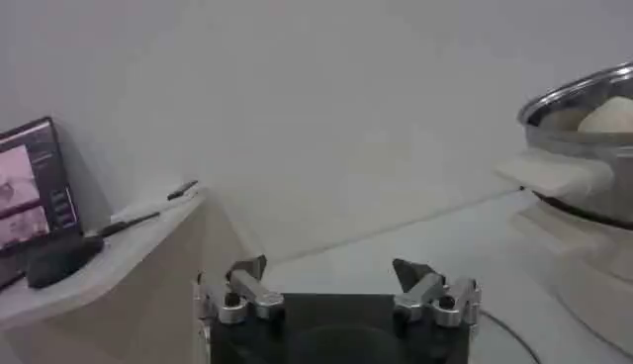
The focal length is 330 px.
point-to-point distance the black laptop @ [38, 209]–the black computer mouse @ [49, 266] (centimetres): 30.5
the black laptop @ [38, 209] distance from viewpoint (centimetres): 64.2
